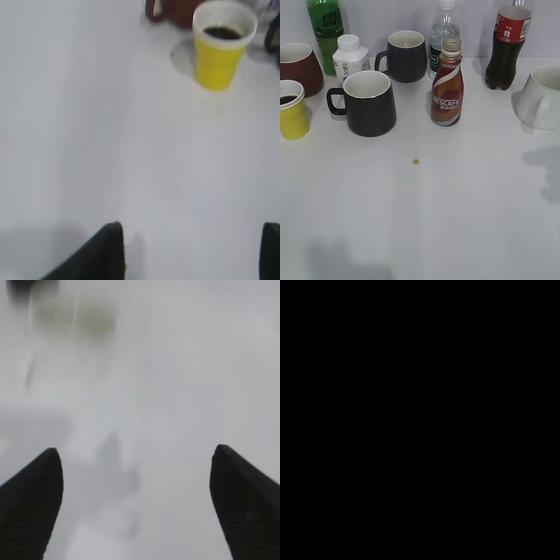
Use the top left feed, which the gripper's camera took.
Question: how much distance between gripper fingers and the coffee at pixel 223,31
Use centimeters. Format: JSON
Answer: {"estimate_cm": 34.2}

